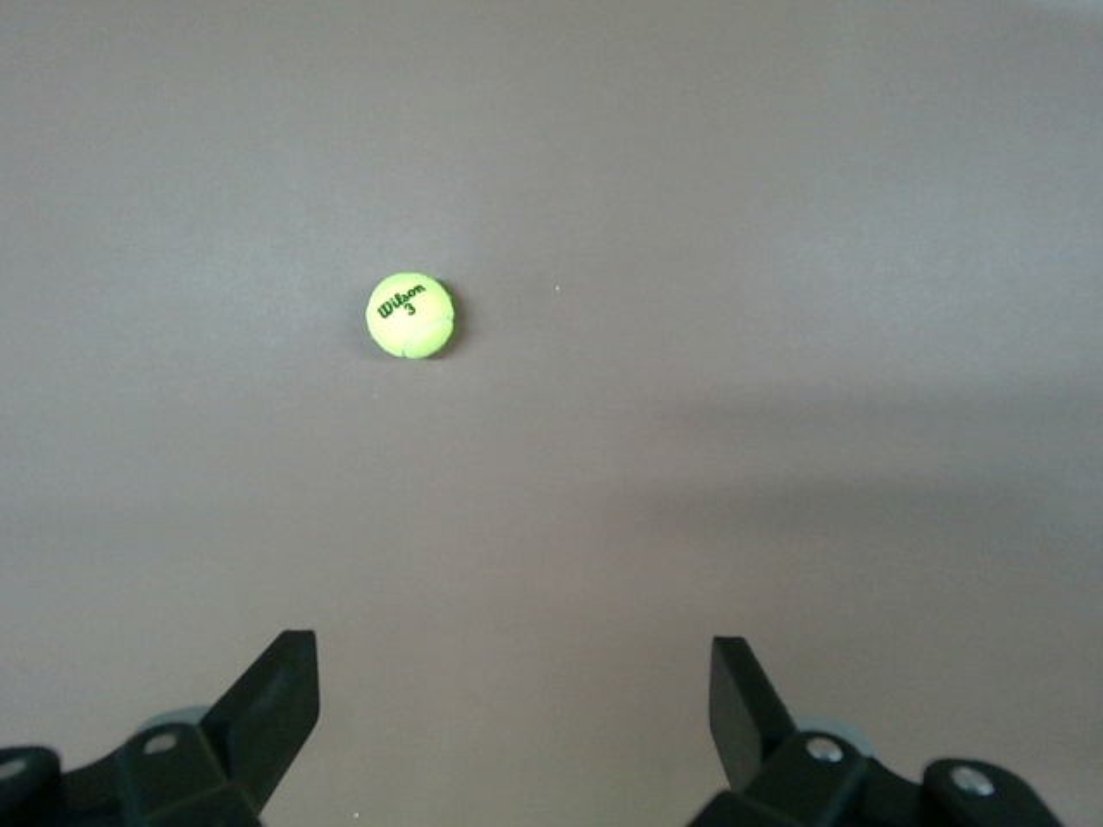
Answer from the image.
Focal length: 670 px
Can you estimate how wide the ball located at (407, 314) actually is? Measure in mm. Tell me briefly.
Just about 68 millimeters.

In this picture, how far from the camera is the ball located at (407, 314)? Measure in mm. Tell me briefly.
512 millimeters or so.

